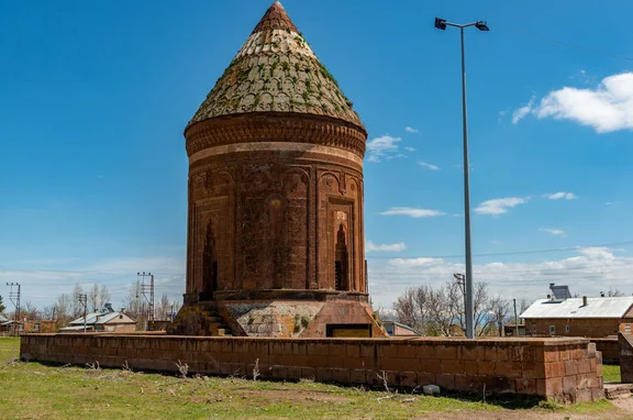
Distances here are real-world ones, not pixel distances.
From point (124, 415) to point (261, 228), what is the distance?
12699mm

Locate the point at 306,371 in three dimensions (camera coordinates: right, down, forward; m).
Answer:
(-0.24, 3.77, 16.01)

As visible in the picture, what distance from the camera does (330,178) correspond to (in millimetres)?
25062

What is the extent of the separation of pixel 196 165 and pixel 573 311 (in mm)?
41346

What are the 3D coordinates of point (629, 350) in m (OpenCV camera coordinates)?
(7.12, 3.19, 15.52)

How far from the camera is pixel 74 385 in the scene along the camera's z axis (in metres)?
16.6

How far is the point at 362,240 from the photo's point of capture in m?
26.5

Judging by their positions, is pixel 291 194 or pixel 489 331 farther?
pixel 489 331

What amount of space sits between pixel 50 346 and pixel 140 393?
11.4 metres

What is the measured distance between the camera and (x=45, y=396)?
572 inches

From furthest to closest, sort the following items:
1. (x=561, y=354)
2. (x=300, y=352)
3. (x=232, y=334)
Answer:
(x=232, y=334) → (x=300, y=352) → (x=561, y=354)

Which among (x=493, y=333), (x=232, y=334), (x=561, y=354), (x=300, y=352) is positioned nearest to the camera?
(x=561, y=354)

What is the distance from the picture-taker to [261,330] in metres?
22.4

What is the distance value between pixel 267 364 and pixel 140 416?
17.6ft

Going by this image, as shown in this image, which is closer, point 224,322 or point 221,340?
point 221,340

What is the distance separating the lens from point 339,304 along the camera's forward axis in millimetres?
24365

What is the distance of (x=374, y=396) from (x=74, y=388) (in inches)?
281

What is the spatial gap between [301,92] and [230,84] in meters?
2.99

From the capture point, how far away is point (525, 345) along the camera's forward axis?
1277 centimetres

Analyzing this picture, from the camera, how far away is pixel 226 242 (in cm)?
2453

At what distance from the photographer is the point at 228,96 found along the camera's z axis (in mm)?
25935

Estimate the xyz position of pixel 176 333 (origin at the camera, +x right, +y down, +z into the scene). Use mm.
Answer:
(-5154, 4547, 25183)

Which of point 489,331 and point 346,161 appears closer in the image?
point 346,161
